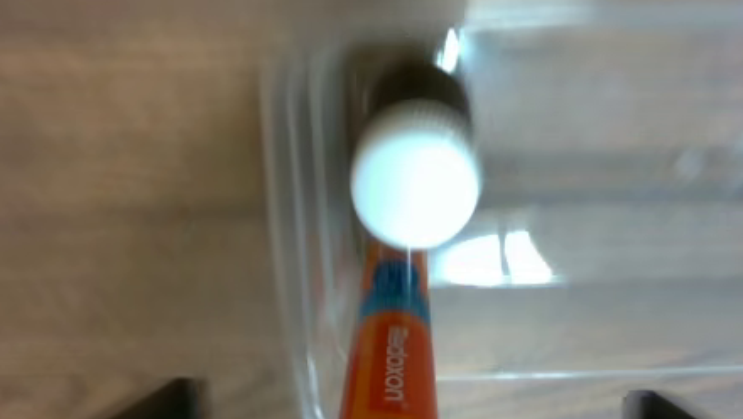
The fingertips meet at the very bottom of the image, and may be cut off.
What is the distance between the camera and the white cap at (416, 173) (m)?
Roughly 0.116 m.
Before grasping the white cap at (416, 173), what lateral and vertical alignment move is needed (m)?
Move 0.002 m to the right and 0.029 m up to align with the white cap at (416, 173).
